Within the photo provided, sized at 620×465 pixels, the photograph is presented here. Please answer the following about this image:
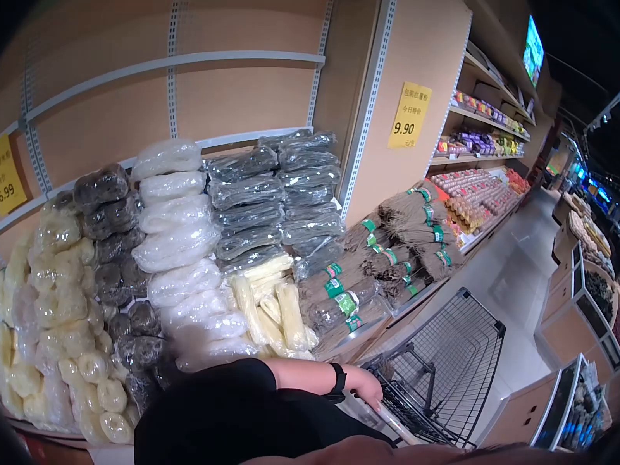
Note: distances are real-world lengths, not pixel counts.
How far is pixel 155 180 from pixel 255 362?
0.628 metres

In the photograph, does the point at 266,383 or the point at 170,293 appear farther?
the point at 170,293

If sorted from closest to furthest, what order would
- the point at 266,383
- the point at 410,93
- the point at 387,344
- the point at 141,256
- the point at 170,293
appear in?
the point at 266,383 < the point at 141,256 < the point at 170,293 < the point at 410,93 < the point at 387,344

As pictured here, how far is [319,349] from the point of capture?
0.742m

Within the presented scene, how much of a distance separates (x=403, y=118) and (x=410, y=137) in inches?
5.23

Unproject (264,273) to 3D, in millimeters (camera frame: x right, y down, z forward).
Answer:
(-158, 143, 805)

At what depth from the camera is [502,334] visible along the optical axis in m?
0.808

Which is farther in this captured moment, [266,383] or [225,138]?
[225,138]

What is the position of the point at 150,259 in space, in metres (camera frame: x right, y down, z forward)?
(-0.442, 0.075, 0.550)

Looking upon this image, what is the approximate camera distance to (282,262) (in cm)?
83.2

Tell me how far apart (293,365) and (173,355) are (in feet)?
1.255

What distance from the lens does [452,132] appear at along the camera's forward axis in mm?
1732

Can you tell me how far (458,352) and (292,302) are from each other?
104.4cm

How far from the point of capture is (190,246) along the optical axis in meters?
0.599

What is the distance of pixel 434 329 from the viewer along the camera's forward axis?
1132mm

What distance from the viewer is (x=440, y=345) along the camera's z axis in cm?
107.5

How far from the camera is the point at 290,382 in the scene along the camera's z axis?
0.388m

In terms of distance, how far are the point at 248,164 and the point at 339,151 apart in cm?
38.6

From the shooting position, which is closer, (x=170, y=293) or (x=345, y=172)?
(x=170, y=293)

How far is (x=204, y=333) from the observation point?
1.824 feet

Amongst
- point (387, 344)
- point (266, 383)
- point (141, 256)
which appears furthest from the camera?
point (387, 344)

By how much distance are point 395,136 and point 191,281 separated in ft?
3.038

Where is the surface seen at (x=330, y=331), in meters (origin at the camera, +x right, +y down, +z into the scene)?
(0.073, 0.357, 0.803)
